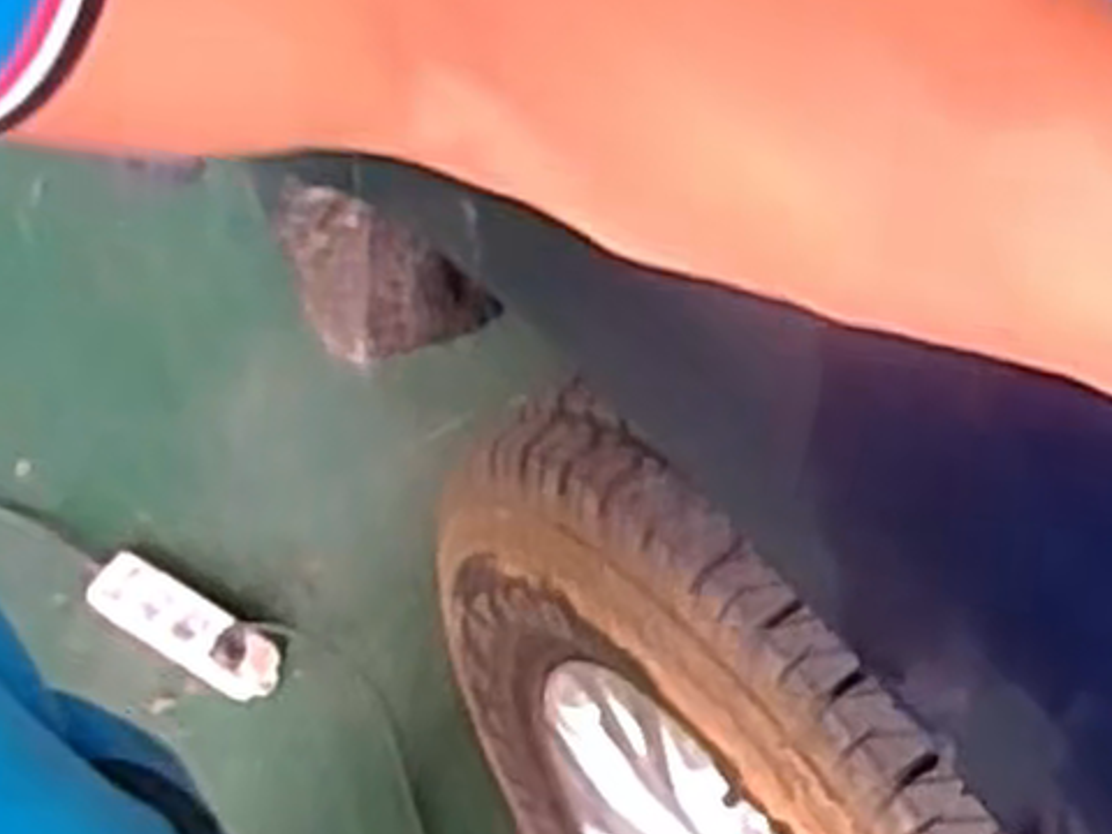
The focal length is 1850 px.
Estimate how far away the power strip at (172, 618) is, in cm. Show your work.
Endpoints: (91, 577), (280, 684)
True size ≈ 18.7 cm
Apparent size = √((280 − 91)² + (684 − 577)²) = 217 px
Distance from the camera = focal length × true size / apparent size = 1850 × 18.7 / 217 = 159.4 cm
